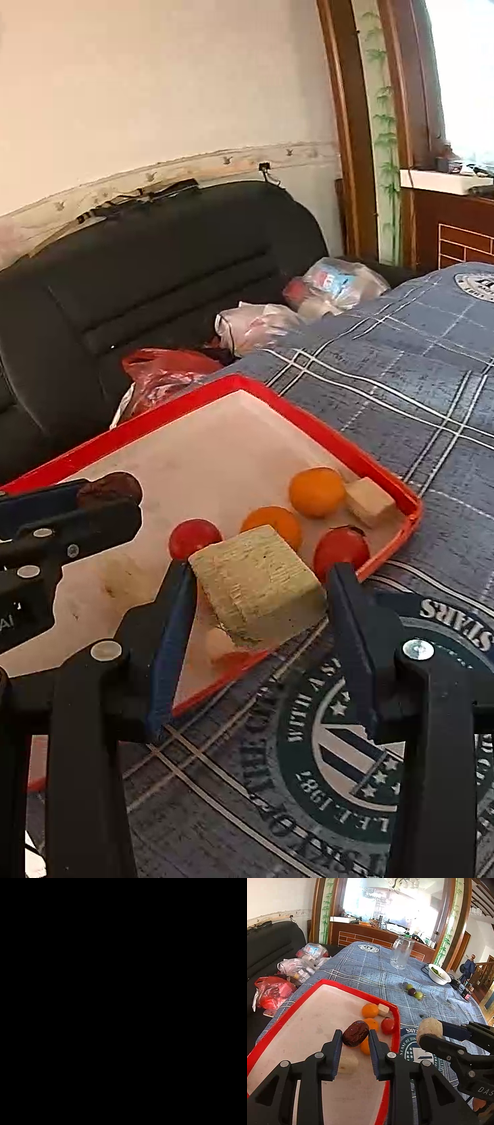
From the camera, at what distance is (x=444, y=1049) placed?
88mm

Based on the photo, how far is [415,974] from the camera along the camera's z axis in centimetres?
52.6

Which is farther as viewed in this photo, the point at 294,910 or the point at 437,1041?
the point at 294,910

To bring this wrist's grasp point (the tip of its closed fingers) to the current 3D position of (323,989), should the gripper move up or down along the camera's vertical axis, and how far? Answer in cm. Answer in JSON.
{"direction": "up", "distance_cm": 6.5}

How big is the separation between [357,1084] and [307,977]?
0.730 metres

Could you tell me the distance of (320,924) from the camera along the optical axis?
117.0 cm

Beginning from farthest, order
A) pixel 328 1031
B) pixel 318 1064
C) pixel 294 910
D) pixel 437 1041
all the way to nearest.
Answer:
pixel 294 910 → pixel 328 1031 → pixel 437 1041 → pixel 318 1064

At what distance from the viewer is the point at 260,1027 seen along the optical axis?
1.357ft

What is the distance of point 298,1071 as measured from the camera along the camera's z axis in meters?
0.056

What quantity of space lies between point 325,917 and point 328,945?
441 millimetres

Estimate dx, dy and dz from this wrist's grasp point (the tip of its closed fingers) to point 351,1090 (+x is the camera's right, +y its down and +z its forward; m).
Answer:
(-0.005, 0.095, 0.003)

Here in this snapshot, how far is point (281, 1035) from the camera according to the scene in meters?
0.150

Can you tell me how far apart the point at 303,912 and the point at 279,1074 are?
172.8 centimetres

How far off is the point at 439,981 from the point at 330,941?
122.2 cm

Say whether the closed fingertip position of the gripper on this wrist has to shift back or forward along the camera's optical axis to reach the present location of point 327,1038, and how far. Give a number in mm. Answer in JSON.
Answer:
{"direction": "forward", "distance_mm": 58}

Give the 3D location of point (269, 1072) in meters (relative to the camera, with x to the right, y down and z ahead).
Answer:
(-0.144, 0.107, 0.100)

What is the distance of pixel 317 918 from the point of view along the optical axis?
1.056 m

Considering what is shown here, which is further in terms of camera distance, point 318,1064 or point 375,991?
point 375,991

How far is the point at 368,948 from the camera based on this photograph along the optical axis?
61.1cm

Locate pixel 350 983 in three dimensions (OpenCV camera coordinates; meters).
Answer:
(-0.058, -0.053, 0.335)

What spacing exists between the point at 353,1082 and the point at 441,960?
1601mm

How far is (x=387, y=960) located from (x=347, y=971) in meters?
0.285

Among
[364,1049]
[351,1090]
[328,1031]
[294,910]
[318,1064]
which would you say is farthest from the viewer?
[294,910]

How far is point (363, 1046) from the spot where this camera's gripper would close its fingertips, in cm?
5.9

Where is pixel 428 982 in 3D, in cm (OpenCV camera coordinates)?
(28.1, -8.8, 50.5)

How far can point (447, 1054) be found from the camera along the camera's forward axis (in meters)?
0.081

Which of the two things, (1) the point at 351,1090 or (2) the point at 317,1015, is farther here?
(2) the point at 317,1015
